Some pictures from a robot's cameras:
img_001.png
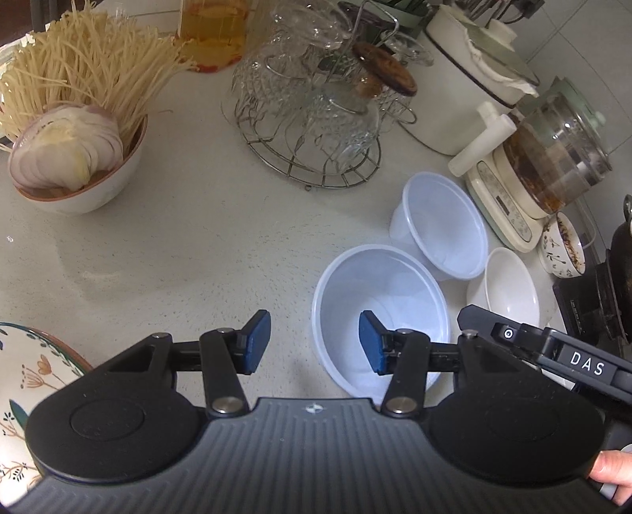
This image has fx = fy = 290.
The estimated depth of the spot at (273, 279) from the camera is 233 millimeters.
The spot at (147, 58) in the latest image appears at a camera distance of 156 millimeters.
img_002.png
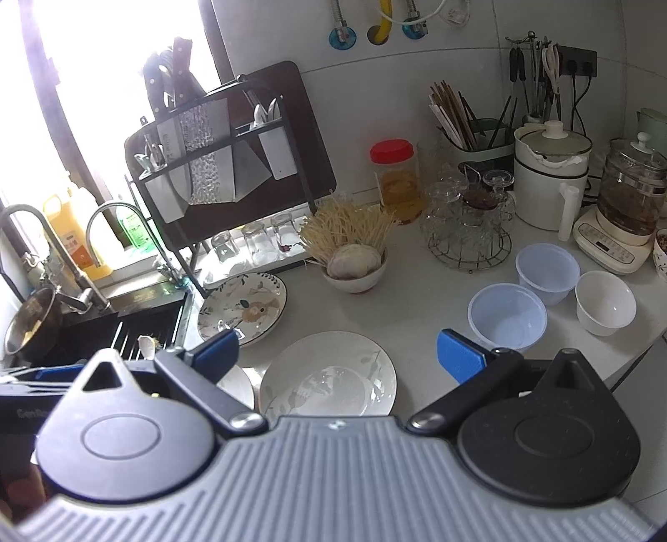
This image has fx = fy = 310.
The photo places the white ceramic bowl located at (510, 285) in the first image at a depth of 312 millimeters.
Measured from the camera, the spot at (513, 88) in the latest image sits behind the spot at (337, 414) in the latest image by 208 millimeters.
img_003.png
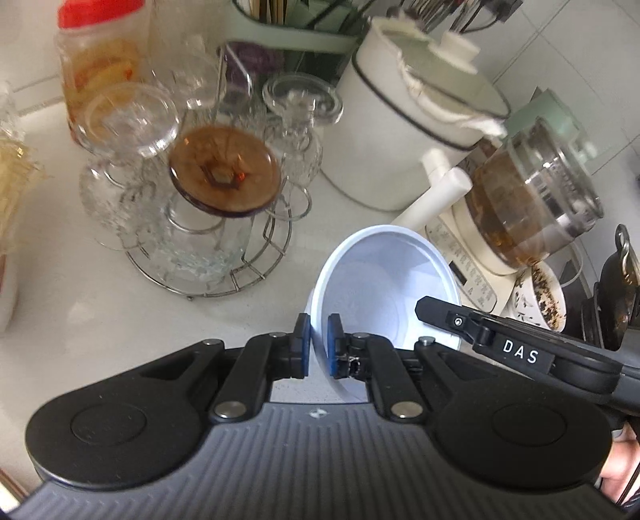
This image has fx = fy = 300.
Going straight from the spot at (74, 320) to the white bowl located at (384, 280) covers 250 millimeters.
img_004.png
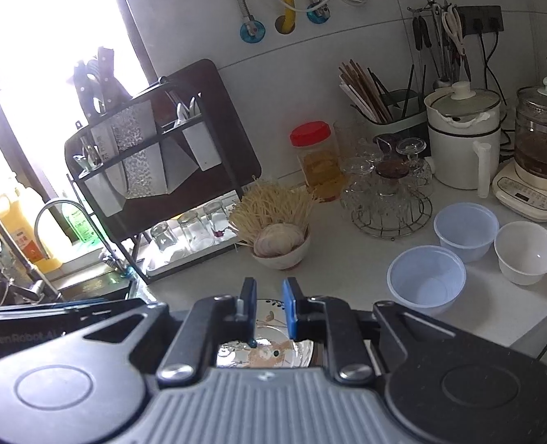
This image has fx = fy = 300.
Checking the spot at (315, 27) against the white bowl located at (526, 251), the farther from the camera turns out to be the spot at (315, 27).
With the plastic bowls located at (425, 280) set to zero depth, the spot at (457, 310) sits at -63 millimeters.
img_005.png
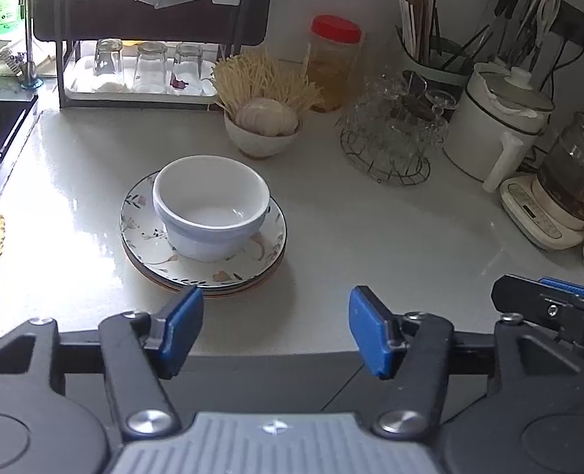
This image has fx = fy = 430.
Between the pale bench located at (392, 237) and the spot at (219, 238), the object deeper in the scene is the pale bench located at (392, 237).
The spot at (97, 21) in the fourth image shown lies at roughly 546 millimeters from the camera.
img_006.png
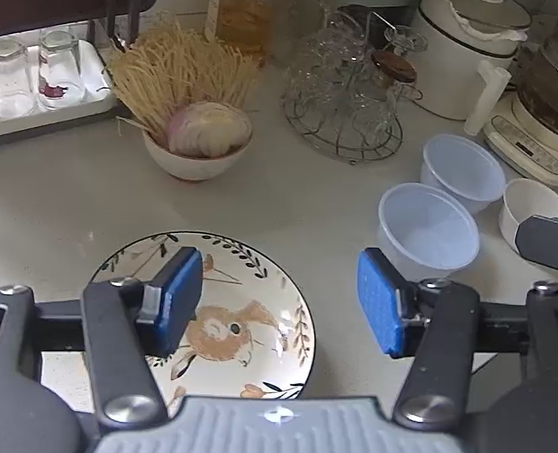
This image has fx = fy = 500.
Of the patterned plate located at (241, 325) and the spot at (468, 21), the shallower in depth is the patterned plate located at (241, 325).
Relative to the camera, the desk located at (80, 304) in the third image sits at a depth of 187 millimeters.
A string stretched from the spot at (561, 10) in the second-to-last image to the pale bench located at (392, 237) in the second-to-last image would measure 764 millimeters.
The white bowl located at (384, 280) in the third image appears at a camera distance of 206 millimeters.
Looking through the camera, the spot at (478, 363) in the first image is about 75 millimeters away.
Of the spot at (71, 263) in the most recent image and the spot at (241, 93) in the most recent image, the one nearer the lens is the spot at (71, 263) in the most recent image.
